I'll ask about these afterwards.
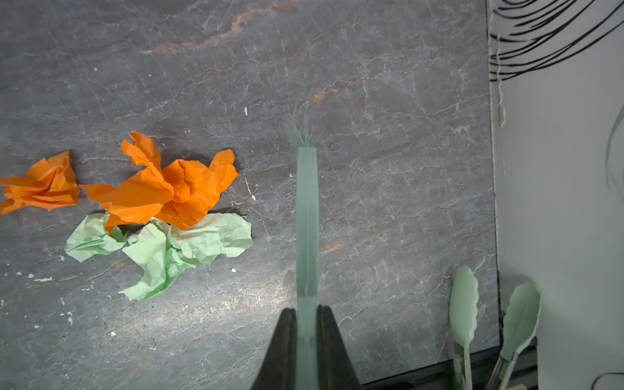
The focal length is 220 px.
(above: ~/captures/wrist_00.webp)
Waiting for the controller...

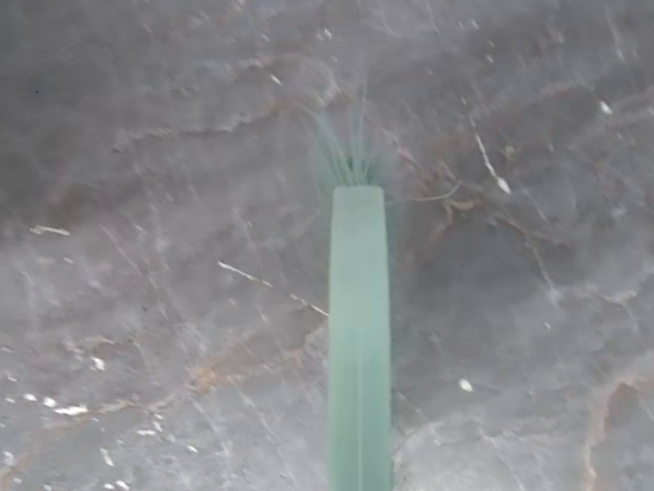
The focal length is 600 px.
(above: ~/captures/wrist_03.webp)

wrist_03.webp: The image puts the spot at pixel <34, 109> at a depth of 27.6 cm.
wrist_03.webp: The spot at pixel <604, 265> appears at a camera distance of 23.7 cm.
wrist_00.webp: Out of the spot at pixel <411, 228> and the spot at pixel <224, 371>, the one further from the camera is the spot at pixel <411, 228>.
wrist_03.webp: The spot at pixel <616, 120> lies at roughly 24.1 cm from the camera.
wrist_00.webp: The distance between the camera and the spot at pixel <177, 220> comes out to 20.5 cm.
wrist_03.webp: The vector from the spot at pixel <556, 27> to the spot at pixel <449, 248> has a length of 9.2 cm.
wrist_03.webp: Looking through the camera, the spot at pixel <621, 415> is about 23.1 cm away.
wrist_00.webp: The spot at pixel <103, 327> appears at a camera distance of 21.6 cm.
